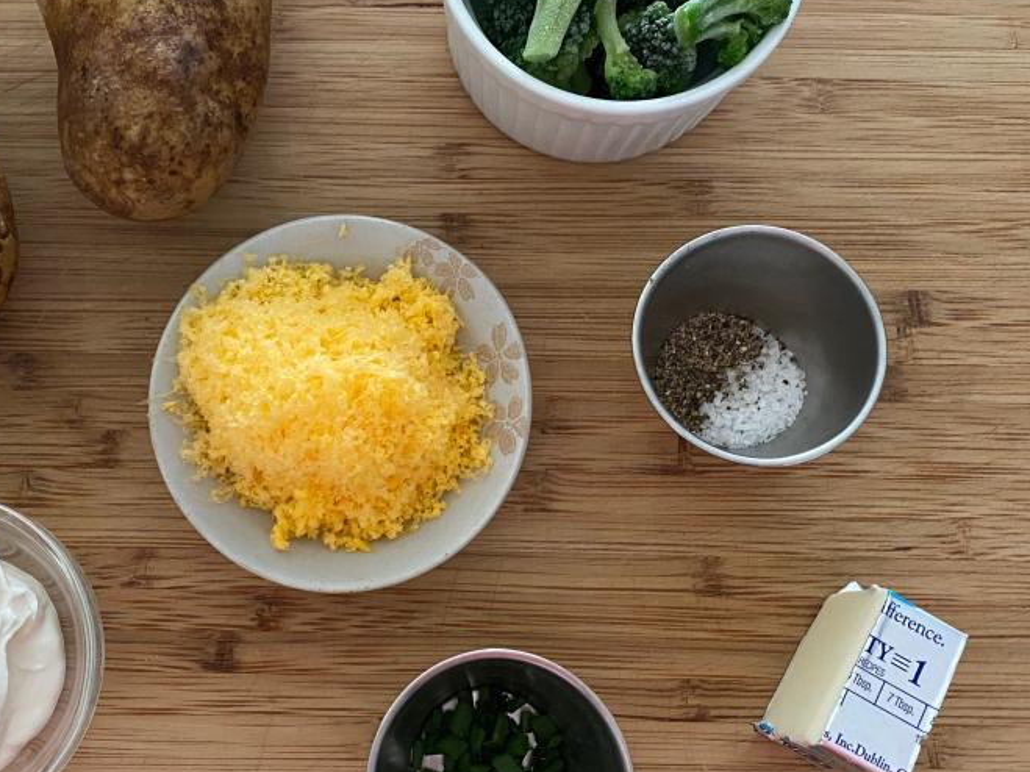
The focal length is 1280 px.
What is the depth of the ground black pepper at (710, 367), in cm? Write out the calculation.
Edge pixels: (752, 320), (674, 418)
Actual size ≈ 3.4 cm
Apparent size = √((752 − 674)² + (418 − 320)²) = 125 px
Distance from the camera = focal length × actual size / apparent size = 1280 × 3.4 / 125 = 34.8 cm
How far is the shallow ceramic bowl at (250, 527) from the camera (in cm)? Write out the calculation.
Edge pixels: (148, 404), (532, 404)
Actual size ≈ 10.0 cm
Apparent size = 532 − 148 = 384 px
Distance from the camera = focal length × actual size / apparent size = 1280 × 10.0 / 384 = 33.3 cm
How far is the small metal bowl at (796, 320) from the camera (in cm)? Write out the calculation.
Edge pixels: (631, 345), (887, 345)
Actual size ≈ 6.8 cm
Apparent size = 887 − 631 = 256 px
Distance from the camera = focal length × actual size / apparent size = 1280 × 6.8 / 256 = 34.0 cm
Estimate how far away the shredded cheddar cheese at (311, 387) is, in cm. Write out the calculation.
Edge pixels: (167, 405), (492, 405)
Actual size ≈ 8.2 cm
Apparent size = 492 − 167 = 325 px
Distance from the camera = focal length × actual size / apparent size = 1280 × 8.2 / 325 = 32.3 cm
